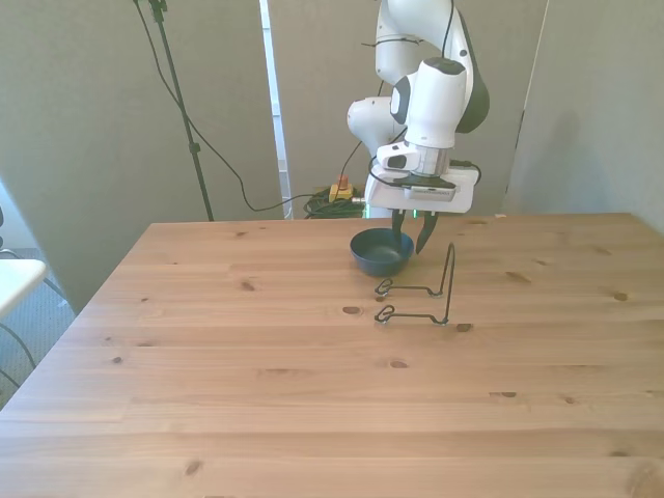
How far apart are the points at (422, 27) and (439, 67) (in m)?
0.230
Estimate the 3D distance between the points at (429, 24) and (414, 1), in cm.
5.0
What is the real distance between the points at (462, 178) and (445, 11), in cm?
32.8
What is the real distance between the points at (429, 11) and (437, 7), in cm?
1.6
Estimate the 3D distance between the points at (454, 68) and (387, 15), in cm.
27.8
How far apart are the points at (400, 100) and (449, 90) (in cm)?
9.7
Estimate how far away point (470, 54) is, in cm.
77.3
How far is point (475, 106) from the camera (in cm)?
73.3
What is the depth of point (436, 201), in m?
0.750
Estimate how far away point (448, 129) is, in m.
0.668
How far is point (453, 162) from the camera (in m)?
0.729
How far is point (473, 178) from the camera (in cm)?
73.2
